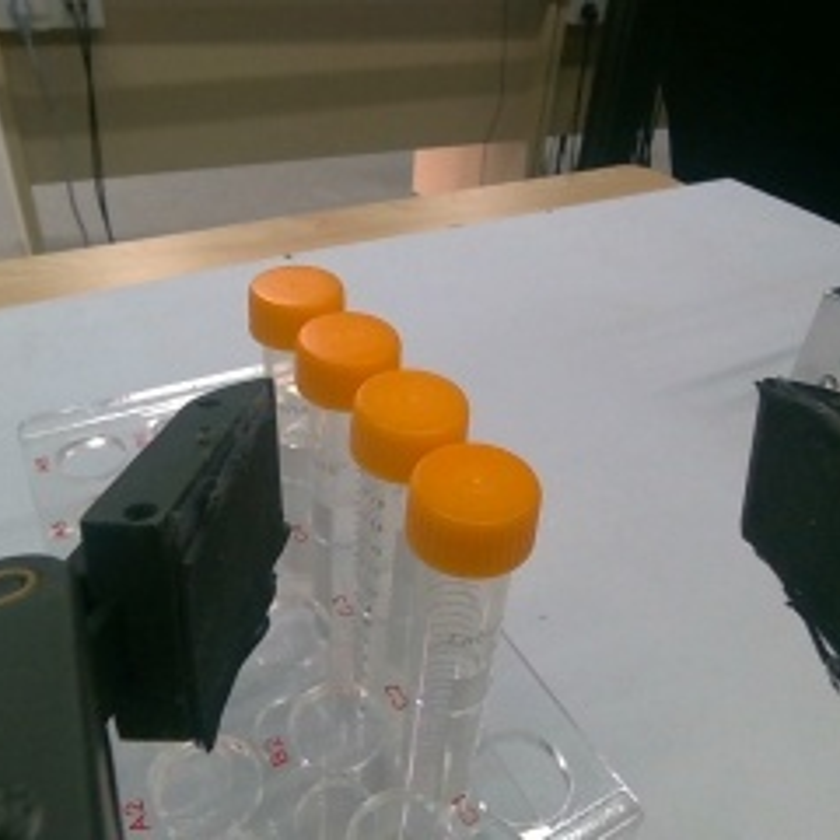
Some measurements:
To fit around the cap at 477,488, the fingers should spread 20 millimetres.
